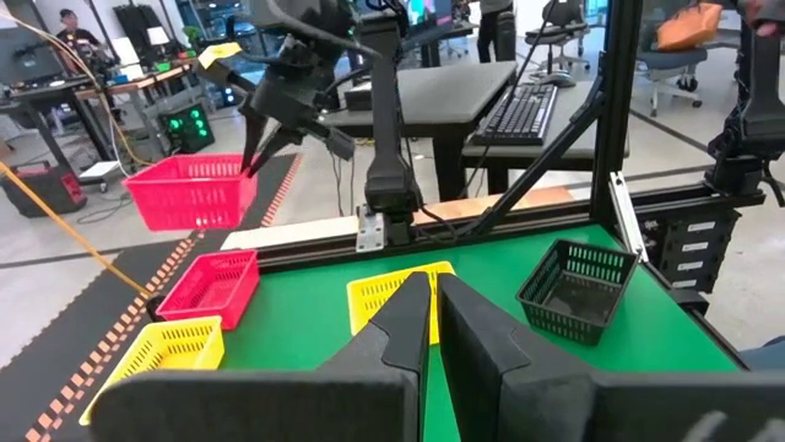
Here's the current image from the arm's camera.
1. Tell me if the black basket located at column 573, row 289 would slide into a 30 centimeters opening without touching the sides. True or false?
True
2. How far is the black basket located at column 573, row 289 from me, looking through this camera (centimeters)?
57.5 centimeters
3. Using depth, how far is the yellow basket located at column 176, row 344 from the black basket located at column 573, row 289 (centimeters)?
57.9 centimeters
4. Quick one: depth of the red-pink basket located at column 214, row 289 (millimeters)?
697 millimeters
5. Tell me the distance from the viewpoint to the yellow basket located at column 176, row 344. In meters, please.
0.566 meters
